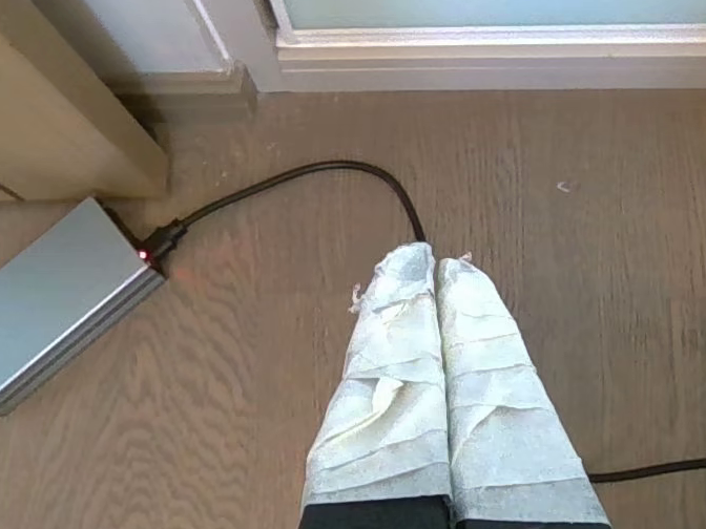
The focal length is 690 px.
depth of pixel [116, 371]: 70.7 cm
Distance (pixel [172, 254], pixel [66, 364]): 15.7 cm
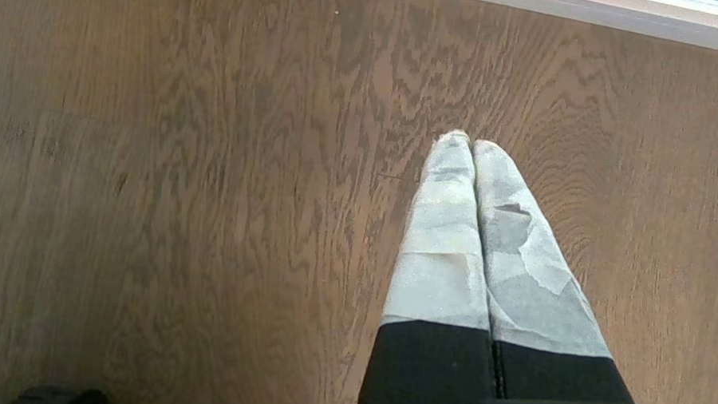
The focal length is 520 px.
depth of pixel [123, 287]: 63.9 cm
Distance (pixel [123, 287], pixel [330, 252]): 24.4 cm
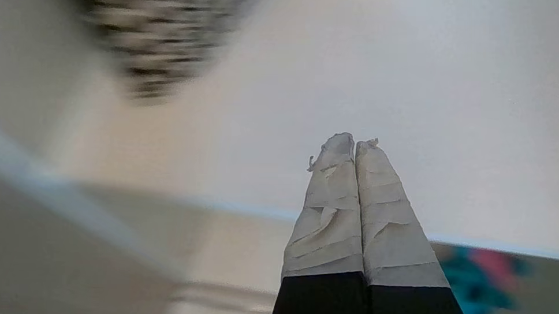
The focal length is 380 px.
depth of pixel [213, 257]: 74.1 cm
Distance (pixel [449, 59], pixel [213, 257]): 55.9 cm
